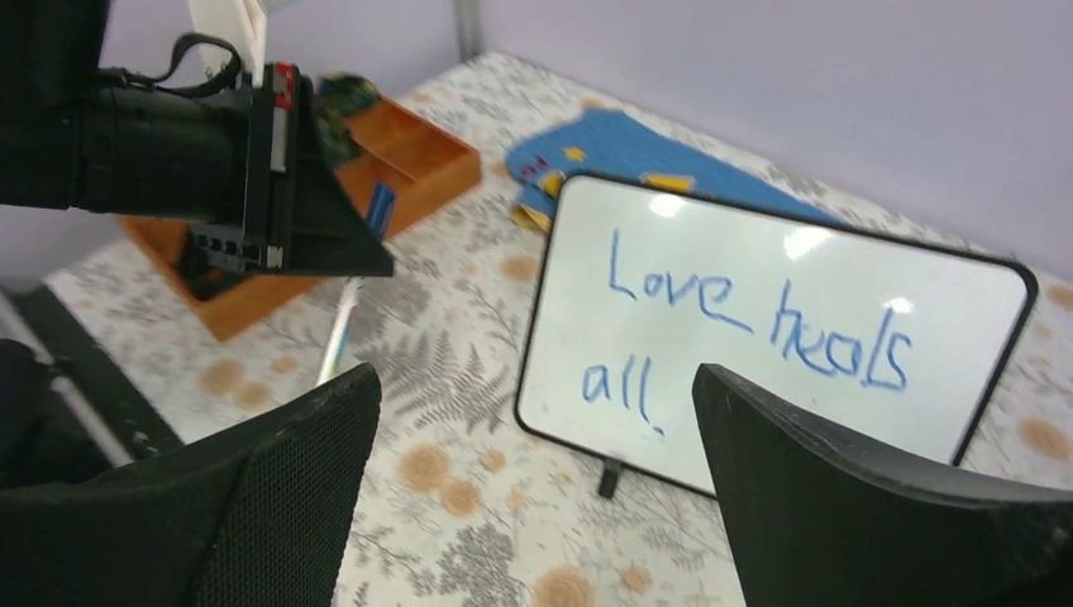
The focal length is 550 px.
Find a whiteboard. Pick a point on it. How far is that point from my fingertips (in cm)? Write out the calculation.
Where the fingertips would meet: pixel (538, 377), depth: about 14.9 cm
Whiteboard: pixel (862, 321), depth: about 34.2 cm
Forward = object depth - fingertip depth = 34.2 - 14.9 = 19.3 cm
Right of the fingertips: about 20.3 cm
Down from the fingertips: about -1.1 cm
Distance = sqrt(forward^2 + right^2 + down^2) = sqrt(19.3^2 + 20.3^2 + (-1.1)^2) = 28.0 cm
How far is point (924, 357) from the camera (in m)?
0.334
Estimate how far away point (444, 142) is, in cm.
66.8
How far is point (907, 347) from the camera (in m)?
0.336
